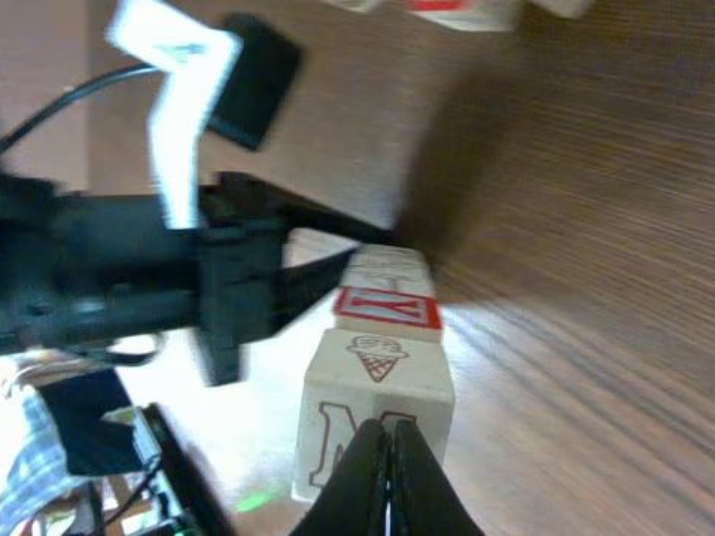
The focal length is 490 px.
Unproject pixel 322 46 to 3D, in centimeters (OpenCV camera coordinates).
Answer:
(-2.0, -13.1, 28.7)

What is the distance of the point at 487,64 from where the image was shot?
0.199m

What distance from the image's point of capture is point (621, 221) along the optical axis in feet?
0.531

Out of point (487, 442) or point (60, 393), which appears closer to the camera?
point (487, 442)

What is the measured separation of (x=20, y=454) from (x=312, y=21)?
1572 mm

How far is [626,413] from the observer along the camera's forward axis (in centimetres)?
16.6

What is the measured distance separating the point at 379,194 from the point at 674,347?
0.511 feet

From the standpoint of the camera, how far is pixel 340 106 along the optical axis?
279 millimetres

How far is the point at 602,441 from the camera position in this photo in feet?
0.569

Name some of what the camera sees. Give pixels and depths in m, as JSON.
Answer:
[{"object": "end block", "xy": [335, 428], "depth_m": 0.096}]

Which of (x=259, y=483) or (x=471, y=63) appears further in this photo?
(x=259, y=483)

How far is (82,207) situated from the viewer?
0.181 meters

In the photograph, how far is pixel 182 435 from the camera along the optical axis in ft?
1.776

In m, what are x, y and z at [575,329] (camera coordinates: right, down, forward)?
(0.083, 0.023, 0.178)

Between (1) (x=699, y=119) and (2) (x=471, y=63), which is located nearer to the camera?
(1) (x=699, y=119)

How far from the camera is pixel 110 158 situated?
681mm

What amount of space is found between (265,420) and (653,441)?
11.32 inches

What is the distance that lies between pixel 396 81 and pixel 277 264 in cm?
12.0
